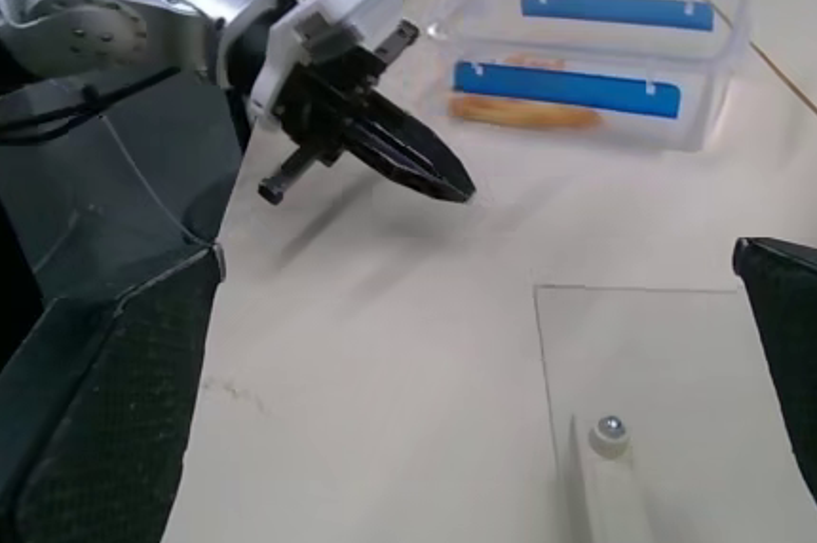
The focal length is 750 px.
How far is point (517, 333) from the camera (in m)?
0.347
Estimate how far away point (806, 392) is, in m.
0.085
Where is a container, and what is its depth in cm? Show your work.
Location: (629, 63)
Edges: (449, 53), (734, 70)
Size in the image = √((734 - 449)² + (70 - 53)²) = 286 px
Actual size ≈ 17.1 cm
Distance = focal length · actual size / size in the image = 750 · 17.1 / 286 = 44.8 cm
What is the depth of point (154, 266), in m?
0.084
